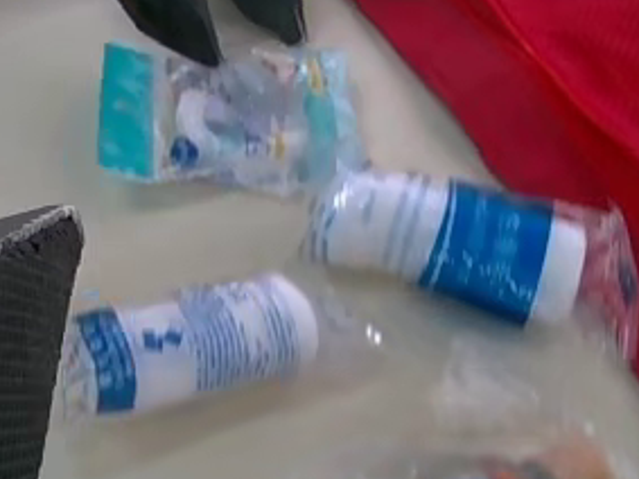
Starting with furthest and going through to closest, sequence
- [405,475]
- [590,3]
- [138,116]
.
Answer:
[590,3] → [138,116] → [405,475]

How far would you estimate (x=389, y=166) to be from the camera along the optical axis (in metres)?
0.326

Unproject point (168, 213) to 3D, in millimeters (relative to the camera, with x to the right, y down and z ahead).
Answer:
(-51, -9, 298)

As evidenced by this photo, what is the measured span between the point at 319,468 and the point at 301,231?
89 mm

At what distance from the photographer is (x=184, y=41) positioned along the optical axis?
0.324 metres

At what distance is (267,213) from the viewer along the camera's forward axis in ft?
0.993

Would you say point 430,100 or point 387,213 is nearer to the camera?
point 387,213

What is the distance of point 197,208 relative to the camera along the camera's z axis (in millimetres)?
301

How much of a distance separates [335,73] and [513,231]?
0.374ft

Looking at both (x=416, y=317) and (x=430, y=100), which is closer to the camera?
(x=416, y=317)

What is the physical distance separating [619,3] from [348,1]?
0.399 ft

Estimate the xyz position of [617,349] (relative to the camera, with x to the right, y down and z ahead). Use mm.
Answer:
(89, 32, 269)

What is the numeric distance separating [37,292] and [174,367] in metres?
0.146

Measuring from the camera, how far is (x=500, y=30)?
366 millimetres

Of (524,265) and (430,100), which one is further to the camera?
(430,100)

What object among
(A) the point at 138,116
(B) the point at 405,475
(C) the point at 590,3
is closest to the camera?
(B) the point at 405,475

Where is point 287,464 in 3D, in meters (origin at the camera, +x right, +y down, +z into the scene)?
(-0.009, 0.059, 0.237)

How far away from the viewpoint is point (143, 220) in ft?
0.970

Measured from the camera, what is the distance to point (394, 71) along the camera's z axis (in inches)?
14.35

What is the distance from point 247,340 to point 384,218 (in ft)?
0.201

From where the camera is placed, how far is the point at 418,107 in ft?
1.149

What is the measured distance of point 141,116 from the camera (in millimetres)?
310
